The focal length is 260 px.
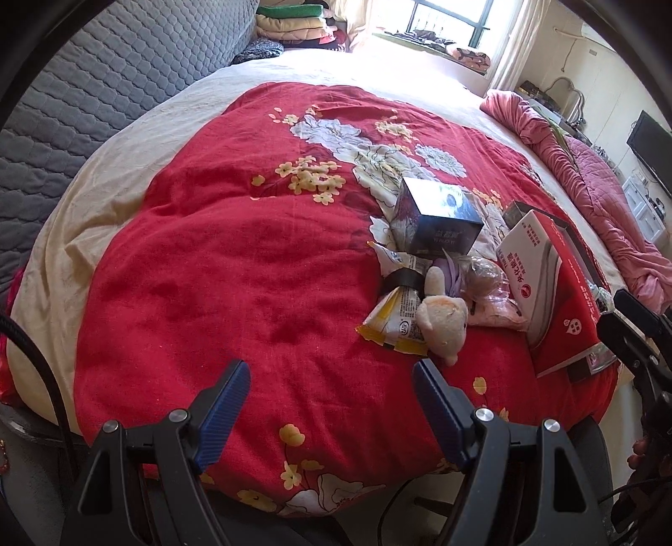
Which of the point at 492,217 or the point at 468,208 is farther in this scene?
the point at 492,217

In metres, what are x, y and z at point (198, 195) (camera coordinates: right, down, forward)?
(-0.160, -0.116, 0.260)

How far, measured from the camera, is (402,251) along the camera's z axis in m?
0.270

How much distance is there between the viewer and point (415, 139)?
44.5 centimetres

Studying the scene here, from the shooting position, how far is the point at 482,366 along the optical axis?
0.682 ft

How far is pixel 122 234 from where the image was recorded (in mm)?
196

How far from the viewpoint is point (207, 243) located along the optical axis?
8.48 inches

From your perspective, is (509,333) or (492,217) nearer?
(509,333)

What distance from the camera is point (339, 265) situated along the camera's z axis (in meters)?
0.241

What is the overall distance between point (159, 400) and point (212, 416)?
10.8cm

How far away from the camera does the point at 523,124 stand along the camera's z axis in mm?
695

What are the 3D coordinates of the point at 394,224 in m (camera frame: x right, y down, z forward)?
(0.071, -0.081, 0.288)

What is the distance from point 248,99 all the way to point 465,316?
0.558 metres

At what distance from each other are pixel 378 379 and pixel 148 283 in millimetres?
210

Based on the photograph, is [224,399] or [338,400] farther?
[338,400]

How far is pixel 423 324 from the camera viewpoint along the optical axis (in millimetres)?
178

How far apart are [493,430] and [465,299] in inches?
7.52
